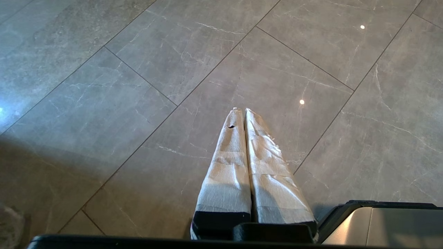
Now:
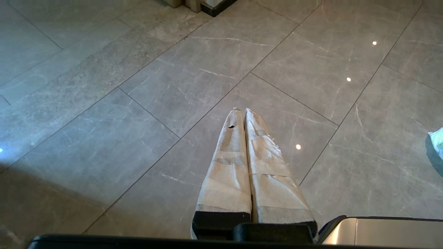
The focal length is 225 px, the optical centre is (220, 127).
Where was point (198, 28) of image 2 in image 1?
out of view
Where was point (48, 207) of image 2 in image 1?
[44, 181]
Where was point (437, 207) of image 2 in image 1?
out of view
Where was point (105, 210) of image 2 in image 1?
[102, 184]
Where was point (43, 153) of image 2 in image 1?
[30, 124]
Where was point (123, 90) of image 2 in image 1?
[110, 50]
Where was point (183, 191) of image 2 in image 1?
[182, 164]
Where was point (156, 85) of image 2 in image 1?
[148, 43]
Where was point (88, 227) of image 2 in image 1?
[87, 201]
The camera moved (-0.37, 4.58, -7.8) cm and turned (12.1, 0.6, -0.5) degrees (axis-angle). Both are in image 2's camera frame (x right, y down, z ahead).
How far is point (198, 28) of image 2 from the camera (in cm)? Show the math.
Same point in image 1: out of view, so can't triangulate
Depth by eye ≈ 112.0 cm
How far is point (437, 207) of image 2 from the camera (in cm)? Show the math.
Same point in image 1: out of view, so can't triangulate
Depth by eye ≈ 69.4 cm
